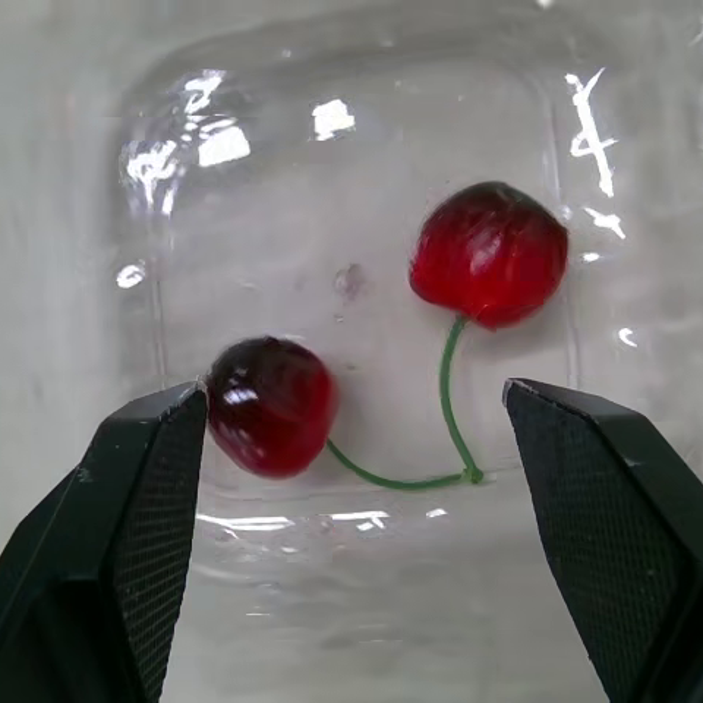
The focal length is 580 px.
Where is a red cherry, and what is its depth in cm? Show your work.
Position in the image: (489, 262)
Edge pixels: (424, 224), (558, 283)
Apparent size = sqrt((558 - 424)^2 + (283 - 224)^2) = 146 px
Actual size ≈ 3.3 cm
Distance from the camera = focal length * actual size / apparent size = 580 * 3.3 / 146 = 13.1 cm
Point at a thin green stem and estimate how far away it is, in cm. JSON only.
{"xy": [470, 475], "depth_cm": 14.7}
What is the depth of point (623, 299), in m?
0.14
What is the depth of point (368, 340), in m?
0.15
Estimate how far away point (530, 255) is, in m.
0.12
